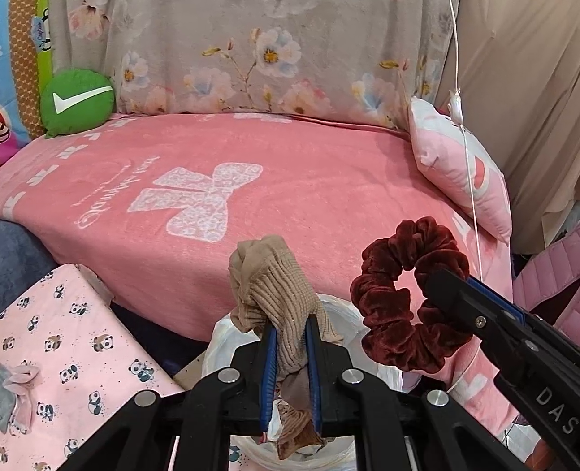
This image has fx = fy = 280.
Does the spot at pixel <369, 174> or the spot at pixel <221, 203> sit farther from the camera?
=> the spot at pixel <369, 174>
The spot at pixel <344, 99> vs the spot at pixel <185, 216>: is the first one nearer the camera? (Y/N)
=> N
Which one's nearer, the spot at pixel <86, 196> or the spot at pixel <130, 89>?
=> the spot at pixel <86, 196>
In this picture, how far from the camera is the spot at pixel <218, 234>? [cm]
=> 43.0 cm
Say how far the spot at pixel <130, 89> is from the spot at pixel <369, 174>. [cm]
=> 95.7 cm
